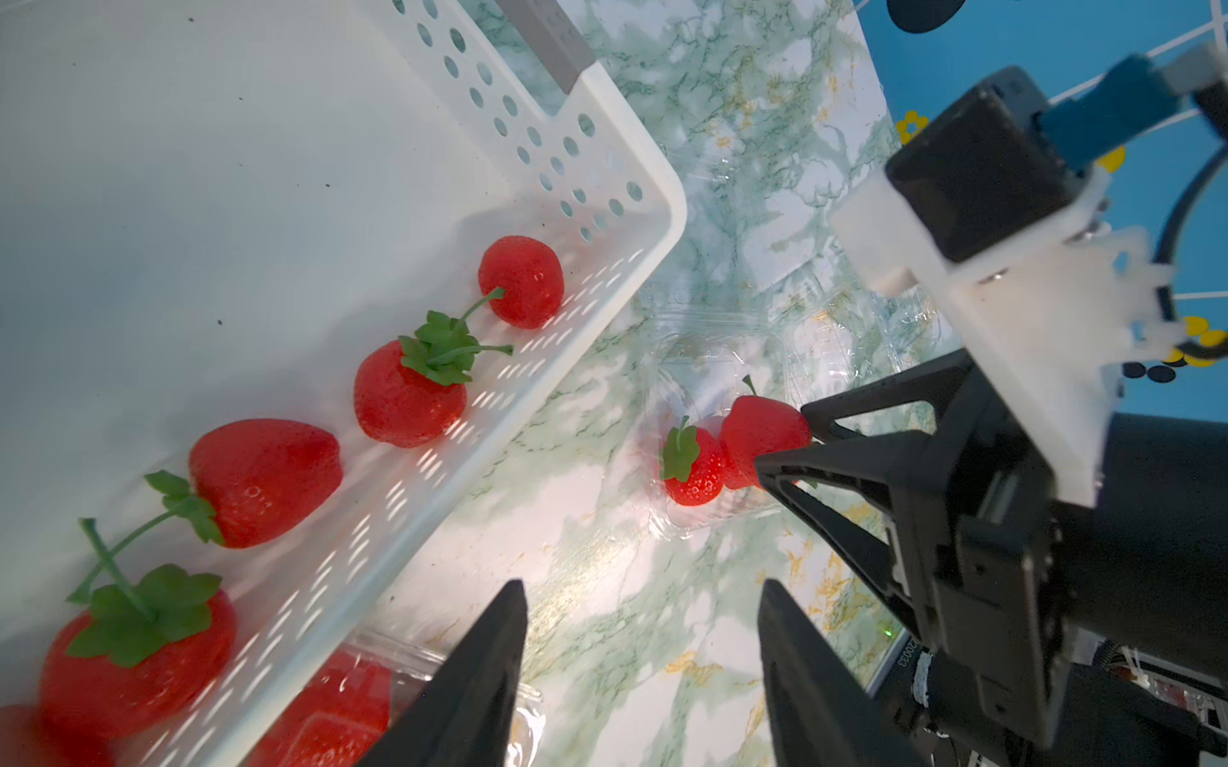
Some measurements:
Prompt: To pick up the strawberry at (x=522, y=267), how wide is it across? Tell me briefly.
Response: For the strawberry at (x=522, y=267), the width is 3.9 cm.

